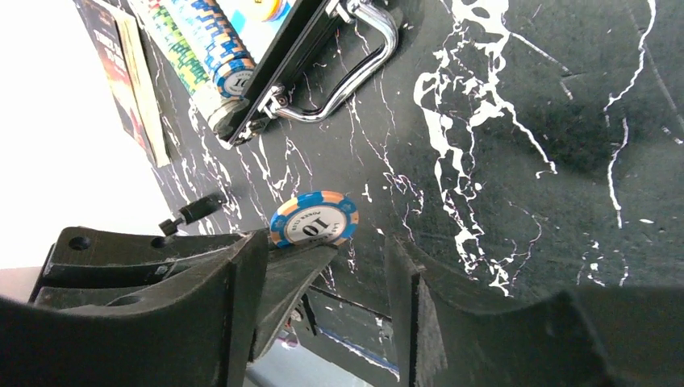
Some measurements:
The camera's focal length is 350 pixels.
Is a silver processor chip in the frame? No
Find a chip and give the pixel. column 314, row 219
